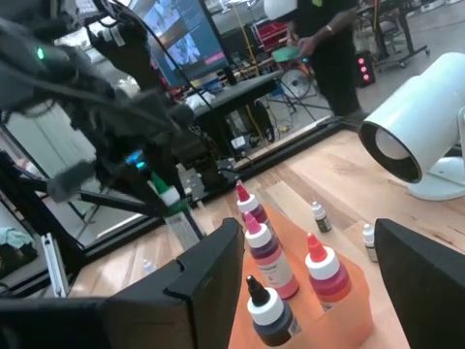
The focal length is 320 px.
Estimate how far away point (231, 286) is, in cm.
8.7
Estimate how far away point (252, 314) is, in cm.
25.4
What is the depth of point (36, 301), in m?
0.036
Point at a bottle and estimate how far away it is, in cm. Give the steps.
Pixel: (275, 323)
Endpoints: (253, 318), (281, 300)
Apparent size = sqrt((281 - 253)^2 + (318 - 300)^2) = 33 px
Actual size: about 2.7 cm
Depth = focal length * actual size / apparent size = 320 * 2.7 / 33 = 26.2 cm
